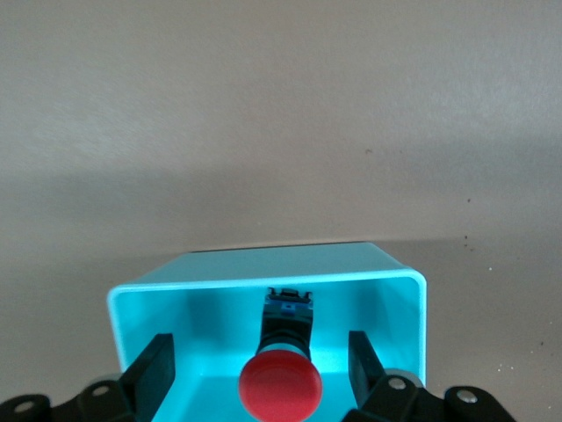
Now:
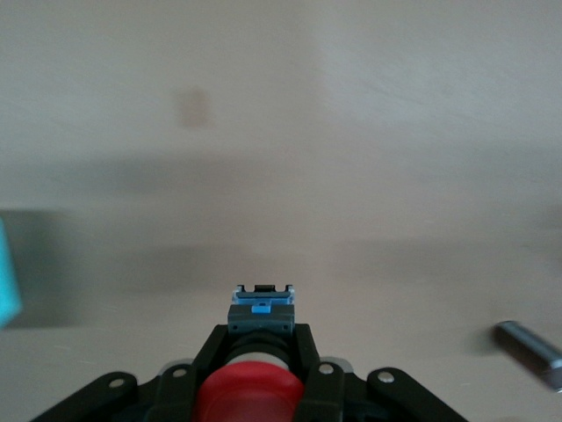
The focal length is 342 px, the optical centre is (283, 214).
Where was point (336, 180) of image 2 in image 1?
out of view
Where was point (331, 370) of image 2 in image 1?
on the gripper
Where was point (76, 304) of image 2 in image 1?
[466, 367]
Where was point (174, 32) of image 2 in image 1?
out of view
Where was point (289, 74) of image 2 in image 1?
out of view
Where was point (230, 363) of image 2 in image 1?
on the gripper
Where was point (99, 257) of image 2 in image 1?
[513, 305]
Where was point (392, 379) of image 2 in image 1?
on the gripper
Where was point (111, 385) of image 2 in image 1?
on the gripper
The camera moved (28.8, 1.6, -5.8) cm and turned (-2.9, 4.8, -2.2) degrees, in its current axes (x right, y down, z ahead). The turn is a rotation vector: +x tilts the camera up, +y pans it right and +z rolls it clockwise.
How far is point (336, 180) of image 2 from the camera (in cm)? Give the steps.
Same point in image 1: out of view, so can't triangulate
Depth by eye ≈ 27.9 cm
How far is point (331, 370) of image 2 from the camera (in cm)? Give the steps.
Same point in image 1: it moves with the camera, so can't triangulate
Depth by eye ≈ 10.6 cm
